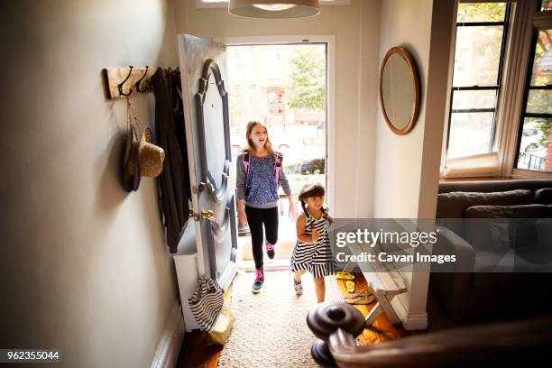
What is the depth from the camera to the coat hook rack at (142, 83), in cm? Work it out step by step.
Edge pixels: (102, 77), (178, 71)
Physical size across the view ≈ 35.3 cm
Size in pixels = √((178 - 102)² + (77 - 71)²) = 76 px
Focal length ≈ 350 px
Depth = focal length · physical size / size in pixels = 350 · 35.3 / 76 = 162.6 cm
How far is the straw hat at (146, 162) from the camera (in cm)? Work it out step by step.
Edge pixels: (146, 128), (137, 190)
Physical size across the view ≈ 28.4 cm
Size in pixels = √((146 - 137)² + (190 - 128)²) = 63 px
Depth = focal length · physical size / size in pixels = 350 · 28.4 / 63 = 157.8 cm
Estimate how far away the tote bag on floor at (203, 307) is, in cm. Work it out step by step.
Edge pixels: (217, 282), (196, 323)
Physical size across the view ≈ 30.4 cm
Size in pixels = √((217 - 196)² + (323 - 282)²) = 46 px
Depth = focal length · physical size / size in pixels = 350 · 30.4 / 46 = 231.3 cm
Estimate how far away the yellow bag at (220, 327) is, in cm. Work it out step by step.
Edge pixels: (229, 308), (210, 342)
Physical size across the view ≈ 26.2 cm
Size in pixels = √((229 - 210)² + (342 - 308)²) = 39 px
Depth = focal length · physical size / size in pixels = 350 · 26.2 / 39 = 235.1 cm
